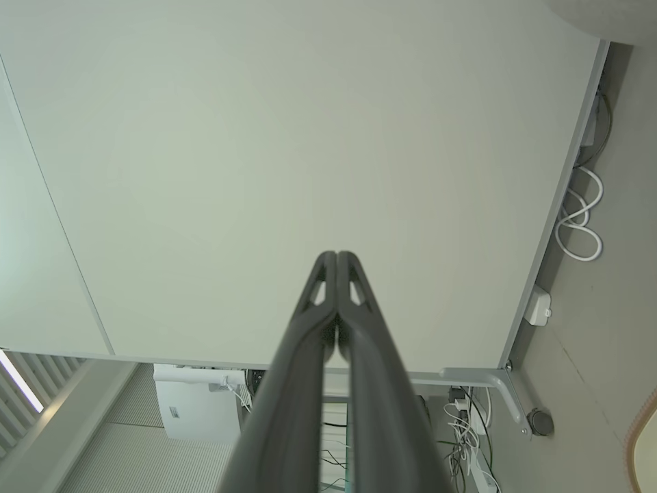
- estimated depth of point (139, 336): 979 mm
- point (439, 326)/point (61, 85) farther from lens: Point (439, 326)
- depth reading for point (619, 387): 596 mm
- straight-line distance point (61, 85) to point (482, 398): 1568 mm
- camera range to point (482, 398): 1268 mm
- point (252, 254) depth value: 817 mm
